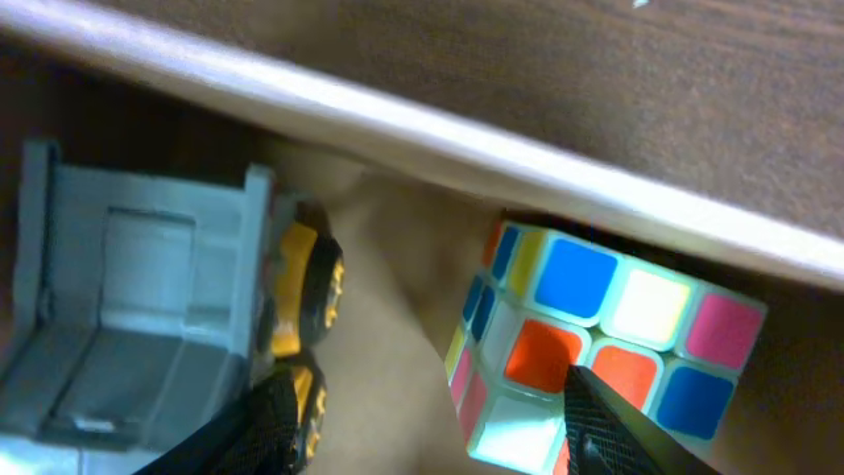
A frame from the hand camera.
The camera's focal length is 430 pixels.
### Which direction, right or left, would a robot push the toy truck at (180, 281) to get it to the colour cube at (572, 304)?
right

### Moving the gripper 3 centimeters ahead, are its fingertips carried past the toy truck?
Yes

